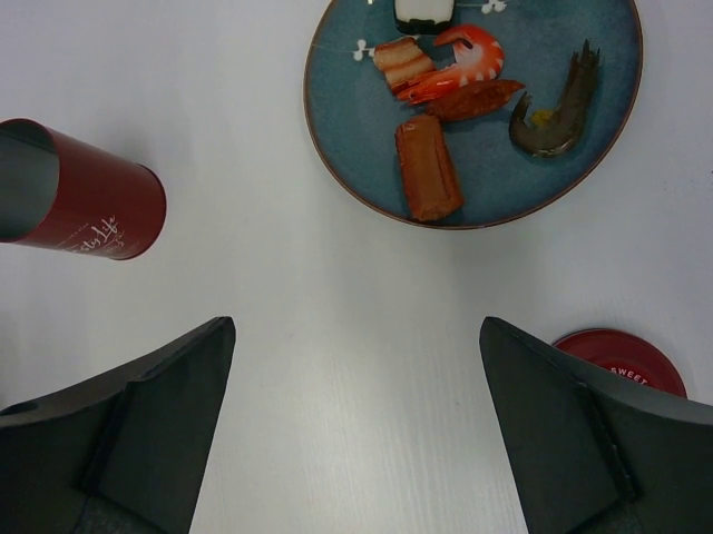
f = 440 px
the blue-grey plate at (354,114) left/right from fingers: left 0.2 cm
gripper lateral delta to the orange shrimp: right 8.2 cm
